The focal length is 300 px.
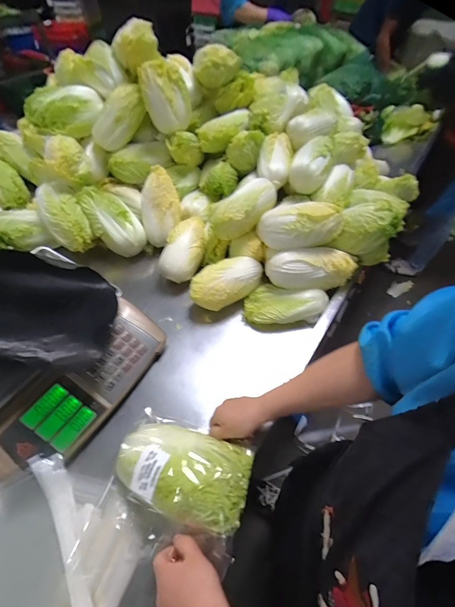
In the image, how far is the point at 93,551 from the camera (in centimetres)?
41.6

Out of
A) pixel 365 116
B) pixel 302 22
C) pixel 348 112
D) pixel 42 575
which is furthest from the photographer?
pixel 302 22

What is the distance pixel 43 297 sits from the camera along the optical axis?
1.781 feet

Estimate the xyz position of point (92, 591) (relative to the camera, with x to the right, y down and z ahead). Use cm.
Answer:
(-17.7, 37.6, 39.1)

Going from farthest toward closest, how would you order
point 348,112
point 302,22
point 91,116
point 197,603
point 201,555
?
point 302,22
point 348,112
point 91,116
point 201,555
point 197,603

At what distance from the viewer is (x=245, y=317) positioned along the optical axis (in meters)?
0.667

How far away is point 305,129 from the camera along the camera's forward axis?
2.643ft

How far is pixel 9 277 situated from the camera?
1.817 feet

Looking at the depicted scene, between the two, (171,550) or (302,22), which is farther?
(302,22)

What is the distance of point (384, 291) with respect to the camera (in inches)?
66.45

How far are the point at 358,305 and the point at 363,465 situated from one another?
1446 millimetres

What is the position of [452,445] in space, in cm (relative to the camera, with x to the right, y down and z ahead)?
(15.2, 9.5, 20.2)

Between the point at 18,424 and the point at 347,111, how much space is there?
130.1 centimetres

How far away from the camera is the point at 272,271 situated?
631 millimetres

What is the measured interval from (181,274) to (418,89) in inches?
65.49

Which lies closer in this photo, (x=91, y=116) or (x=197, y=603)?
(x=197, y=603)

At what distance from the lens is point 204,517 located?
1.231ft

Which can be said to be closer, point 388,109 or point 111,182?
point 111,182

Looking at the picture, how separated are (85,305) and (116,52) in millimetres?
697

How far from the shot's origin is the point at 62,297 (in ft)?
1.776

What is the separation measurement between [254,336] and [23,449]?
1.485 ft

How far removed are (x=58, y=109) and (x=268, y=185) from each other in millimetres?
561

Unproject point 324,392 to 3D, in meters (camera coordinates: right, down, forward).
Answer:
(0.133, 0.123, 0.412)
